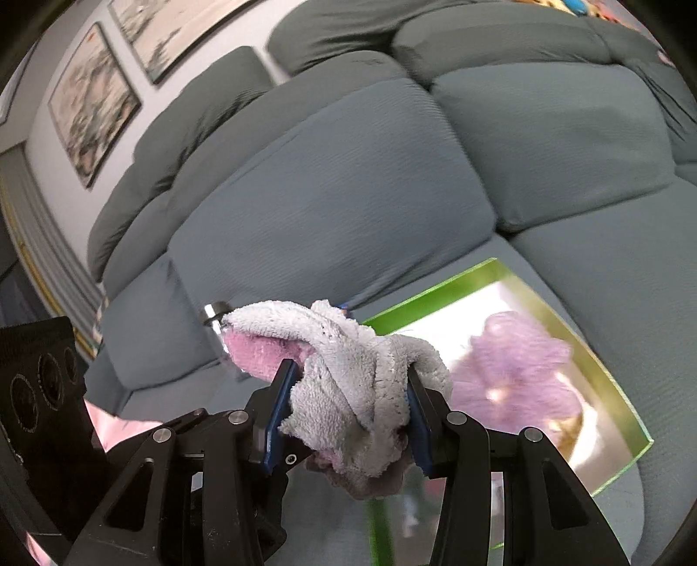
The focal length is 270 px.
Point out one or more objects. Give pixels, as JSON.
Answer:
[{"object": "pale wall", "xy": [52, 57]}]

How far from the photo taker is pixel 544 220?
1.277 ft

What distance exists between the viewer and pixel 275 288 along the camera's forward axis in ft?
1.64

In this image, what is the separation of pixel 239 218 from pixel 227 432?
479 millimetres

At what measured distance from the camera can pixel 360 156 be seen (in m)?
0.39

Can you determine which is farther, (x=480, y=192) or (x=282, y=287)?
(x=282, y=287)

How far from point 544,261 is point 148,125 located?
48.05 inches

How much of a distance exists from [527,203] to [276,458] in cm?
51.8

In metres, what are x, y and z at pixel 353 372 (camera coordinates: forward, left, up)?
(0.097, -0.003, -0.028)

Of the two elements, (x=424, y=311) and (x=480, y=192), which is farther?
(x=480, y=192)

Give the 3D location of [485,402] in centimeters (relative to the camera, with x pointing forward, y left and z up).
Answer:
(14.6, -8.8, -6.8)

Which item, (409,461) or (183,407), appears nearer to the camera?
(409,461)

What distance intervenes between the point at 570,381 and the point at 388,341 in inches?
6.01

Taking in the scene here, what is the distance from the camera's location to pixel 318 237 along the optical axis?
0.44 m

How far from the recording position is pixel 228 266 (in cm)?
51.1

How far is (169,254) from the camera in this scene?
574 millimetres

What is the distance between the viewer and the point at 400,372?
0.326 feet

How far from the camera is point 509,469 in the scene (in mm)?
62
